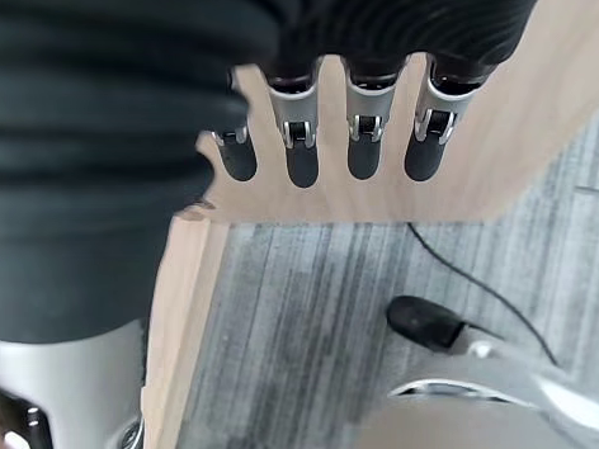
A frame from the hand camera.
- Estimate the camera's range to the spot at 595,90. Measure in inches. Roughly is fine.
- It's roughly 10in from the lens.
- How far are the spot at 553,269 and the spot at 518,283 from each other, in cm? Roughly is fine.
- It's about 5cm.
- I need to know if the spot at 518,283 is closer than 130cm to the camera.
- yes
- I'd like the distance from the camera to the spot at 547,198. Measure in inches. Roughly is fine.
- About 24in.
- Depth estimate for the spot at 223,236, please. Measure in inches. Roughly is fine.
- 26in.
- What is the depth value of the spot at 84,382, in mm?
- It's 61mm away.
